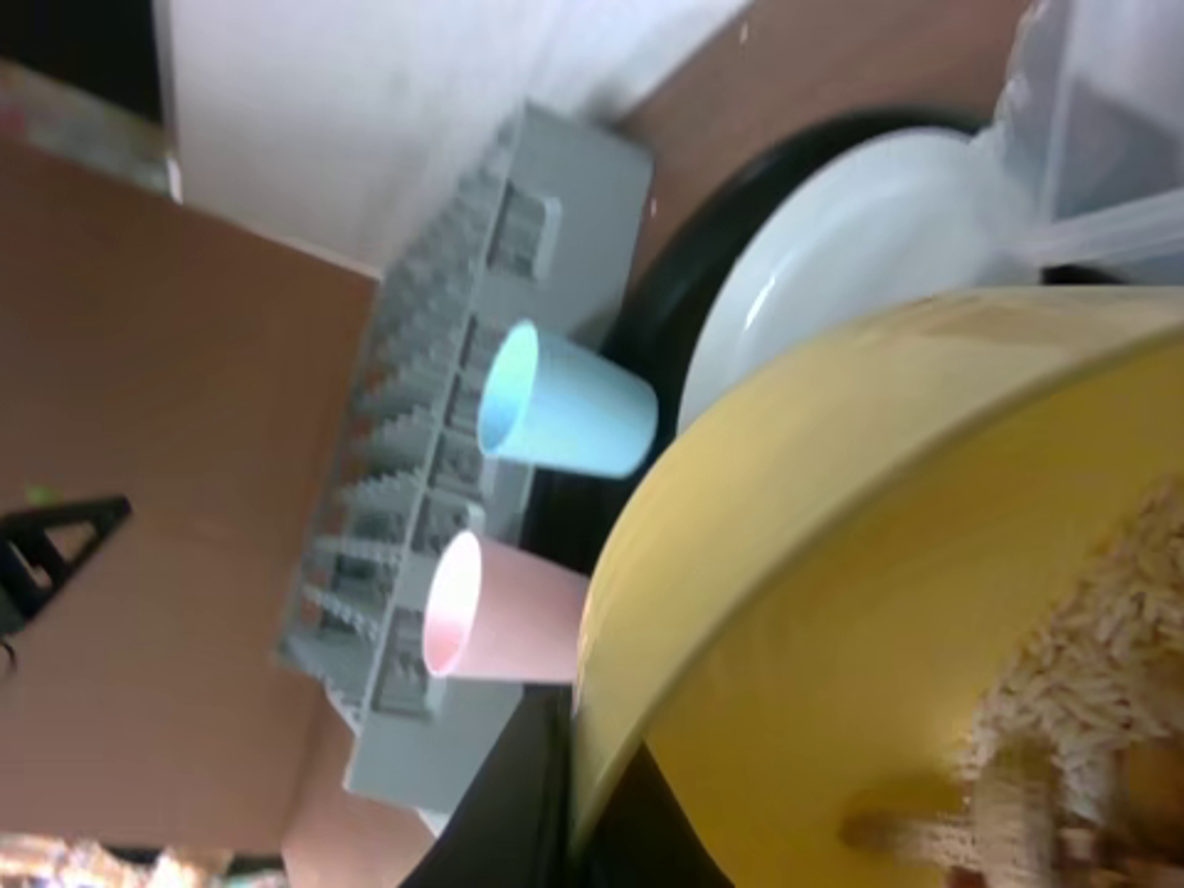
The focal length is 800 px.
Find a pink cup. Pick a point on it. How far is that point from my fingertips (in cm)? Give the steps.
Where the fingertips would meet: at (568, 736), depth ≈ 9.5 cm
Pink cup: at (504, 615), depth ≈ 39.6 cm
Forward = object depth - fingertip depth = 39.6 - 9.5 = 30.1 cm
Right of the fingertips ≈ -3.2 cm
Down from the fingertips ≈ 5.1 cm
Straight-line distance = √(forward² + right² + down²) = √(30.1² + (-3.2)² + 5.1²) = 30.7 cm
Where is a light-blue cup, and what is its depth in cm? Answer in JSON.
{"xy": [568, 410], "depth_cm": 41.6}
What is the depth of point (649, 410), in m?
0.44
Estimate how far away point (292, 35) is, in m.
0.68
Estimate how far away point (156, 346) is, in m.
1.04
